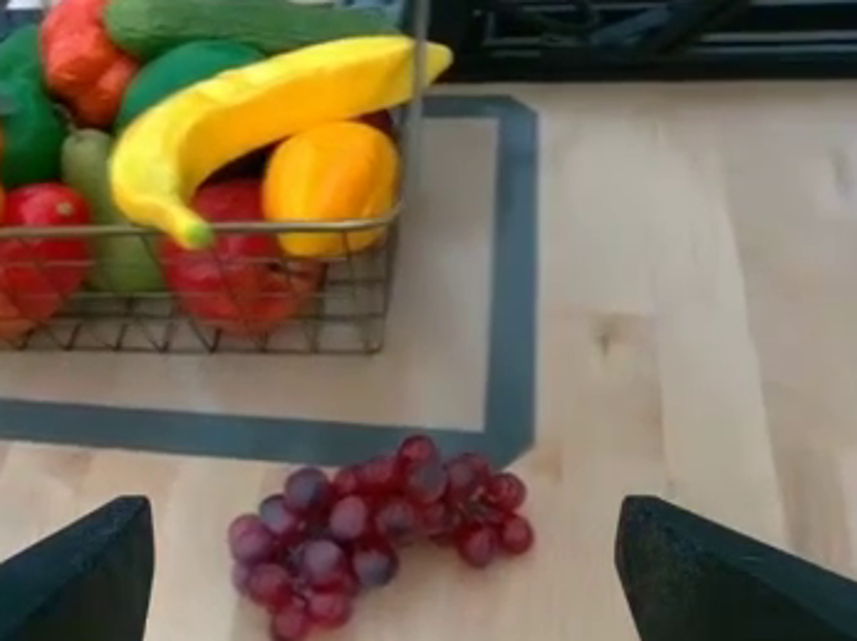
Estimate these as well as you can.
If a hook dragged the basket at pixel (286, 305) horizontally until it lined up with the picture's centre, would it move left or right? right
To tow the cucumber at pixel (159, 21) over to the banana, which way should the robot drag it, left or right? right
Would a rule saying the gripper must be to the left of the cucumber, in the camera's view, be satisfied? no
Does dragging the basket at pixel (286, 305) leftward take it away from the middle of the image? yes
